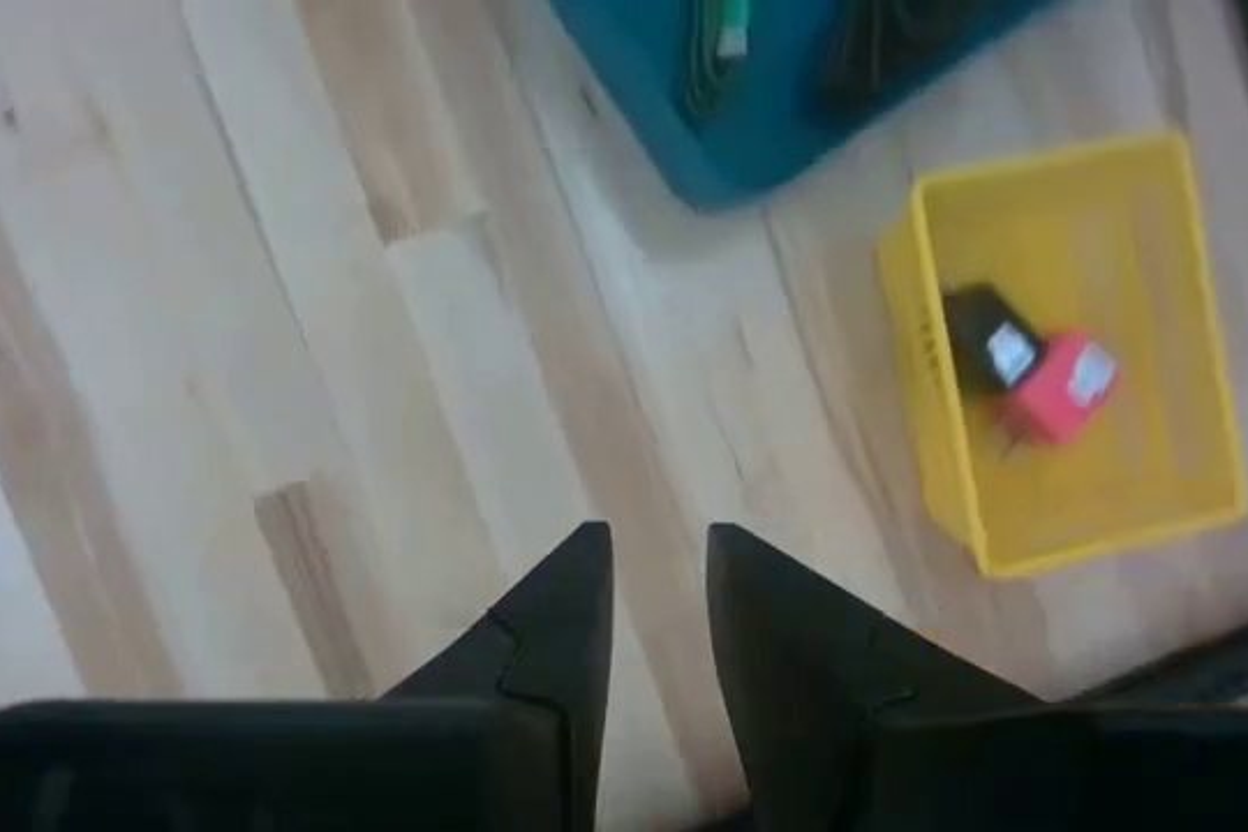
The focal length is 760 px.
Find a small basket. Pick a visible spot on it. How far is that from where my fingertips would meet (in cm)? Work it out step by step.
Where the fingertips would meet: pixel (663, 548), depth ≈ 10.9 cm
Small basket: pixel (1066, 227), depth ≈ 31.8 cm
Forward = object depth - fingertip depth = 31.8 - 10.9 = 20.9 cm
Right of the fingertips ≈ 19.2 cm
Down from the fingertips ≈ -10.1 cm
Straight-line distance = √(forward² + right² + down²) = √(20.9² + 19.2² + (-10.1)²) = 30.1 cm
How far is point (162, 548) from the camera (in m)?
0.31
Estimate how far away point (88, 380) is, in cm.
30.6
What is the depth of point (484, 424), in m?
0.32
